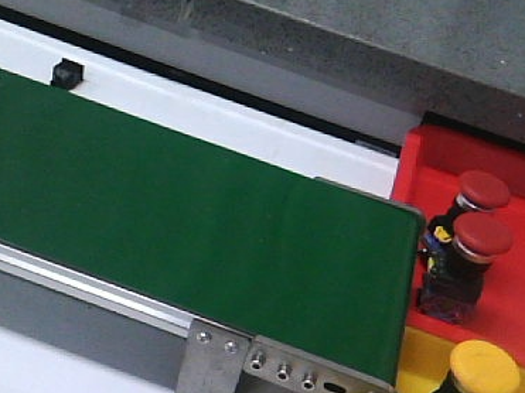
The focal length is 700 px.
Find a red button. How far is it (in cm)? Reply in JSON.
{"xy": [483, 188], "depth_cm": 48.2}
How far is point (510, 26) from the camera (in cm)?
65.1
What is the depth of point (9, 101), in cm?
46.0
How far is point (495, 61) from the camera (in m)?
0.59
